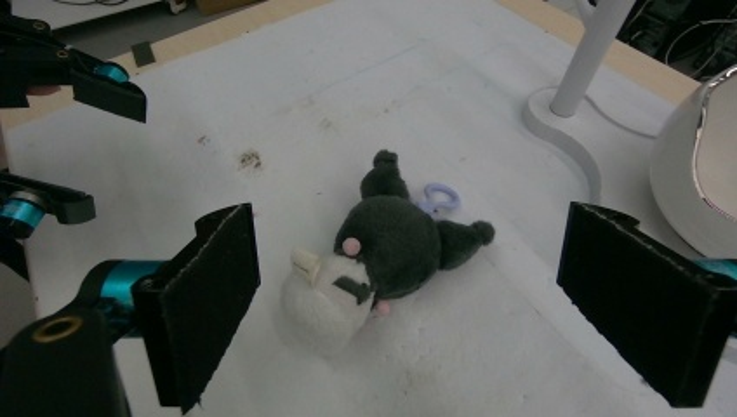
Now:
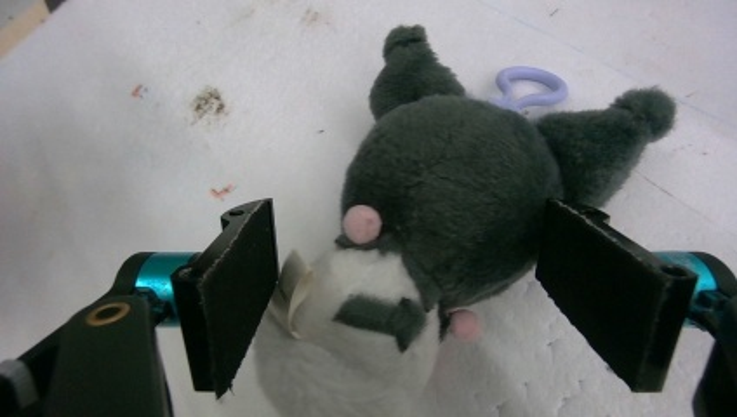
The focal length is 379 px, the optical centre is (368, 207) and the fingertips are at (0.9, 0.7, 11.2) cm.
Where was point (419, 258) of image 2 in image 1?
[373, 268]
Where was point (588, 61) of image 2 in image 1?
[473, 190]
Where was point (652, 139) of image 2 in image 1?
[483, 244]
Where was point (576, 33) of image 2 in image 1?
[471, 173]
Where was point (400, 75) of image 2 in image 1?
[380, 177]
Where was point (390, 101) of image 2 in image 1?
[372, 190]
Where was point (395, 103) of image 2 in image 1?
[374, 192]
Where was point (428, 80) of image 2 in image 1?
[393, 185]
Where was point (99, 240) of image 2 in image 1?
[159, 229]
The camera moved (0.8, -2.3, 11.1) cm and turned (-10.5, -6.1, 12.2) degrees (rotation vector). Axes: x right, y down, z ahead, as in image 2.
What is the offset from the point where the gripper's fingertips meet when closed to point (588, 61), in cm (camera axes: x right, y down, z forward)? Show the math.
In image 1: (473, 190)
Lens distortion: small
With the camera's turn undone = (473, 190) rotated by (10.5, 6.1, -12.2) degrees = (508, 89)
Shift in x = 508 - 588 = -80 px
Pixels from centre = 508 - 368 = 140 px
Depth = (focal length × move right - pixels from centre × move ahead) / shift = (379 × 0.8 - 140 × 11.1) / (-80) = (303.2 - 1554) / (-80) = -1250.8 / (-80) = 15.6 cm
Right of the camera ≈ 9.2 cm
Down from the camera ≈ -6.1 cm
Offset = (right, down, depth) - fingertips = (9.2, -6.1, 15.6) - (0.9, 0.7, 11.2) = (8.3, -6.8, 4.4) cm
Is that point where the fingertips would close? no
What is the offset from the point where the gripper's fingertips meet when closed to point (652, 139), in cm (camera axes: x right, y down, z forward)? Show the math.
In image 1: (483, 244)
Lens distortion: small
With the camera's turn undone = (483, 244) rotated by (10.5, 6.1, -12.2) degrees = (527, 144)
Shift in x = 527 - 652 = -125 px
Pixels from centre = 527 - 368 = 159 px
Depth = (focal length × move right - pixels from centre × move ahead) / shift = (379 × 0.8 - 159 × 11.1) / (-125) = (303.2 - 1764.9) / (-125) = -1461.7 / (-125) = 11.7 cm
Right of the camera = (x - centre x) × depth / focal length = (652 - 368) × 11.7 / 379 = 8.8 cm
Down from the camera = (y - centre y) × depth / focal length = (139 - 207) × 11.7 / 379 = -2.1 cm
Offset = (right, down, depth) - fingertips = (8.8, -2.1, 11.7) - (0.9, 0.7, 11.2) = (7.9, -2.8, 0.5) cm
Is that point where the fingertips would close? no
